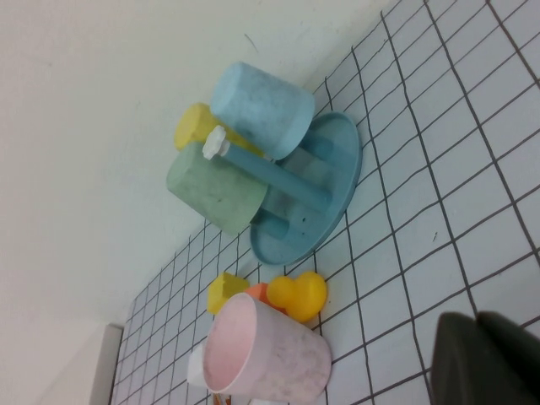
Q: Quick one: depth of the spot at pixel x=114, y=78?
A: 53.8 centimetres.
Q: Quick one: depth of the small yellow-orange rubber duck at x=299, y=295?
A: 39.9 centimetres.
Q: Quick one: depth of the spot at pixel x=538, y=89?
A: 32.1 centimetres.
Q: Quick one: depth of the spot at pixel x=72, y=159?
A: 60.5 centimetres.
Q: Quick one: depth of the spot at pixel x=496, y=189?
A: 31.7 centimetres.
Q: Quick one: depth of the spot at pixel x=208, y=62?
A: 53.5 centimetres.
